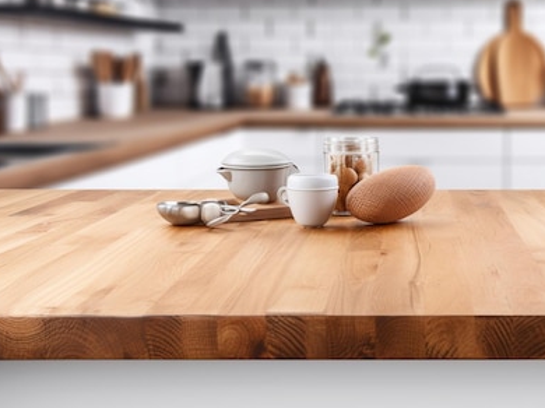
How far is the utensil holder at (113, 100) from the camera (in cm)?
414.1
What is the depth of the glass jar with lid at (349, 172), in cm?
155.7
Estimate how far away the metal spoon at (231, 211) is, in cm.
149.0
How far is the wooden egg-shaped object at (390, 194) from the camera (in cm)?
142.2
